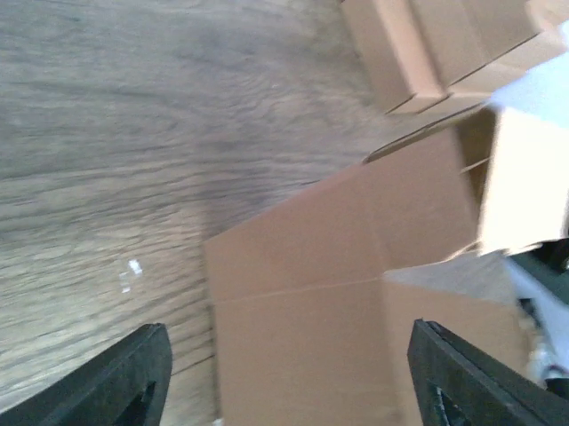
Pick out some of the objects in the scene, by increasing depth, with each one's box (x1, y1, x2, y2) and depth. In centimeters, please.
- open cardboard box: [205, 109, 569, 426], 17.7 cm
- brown cardboard box: [341, 0, 445, 113], 47.9 cm
- brown cardboard box: [411, 0, 565, 92], 48.0 cm

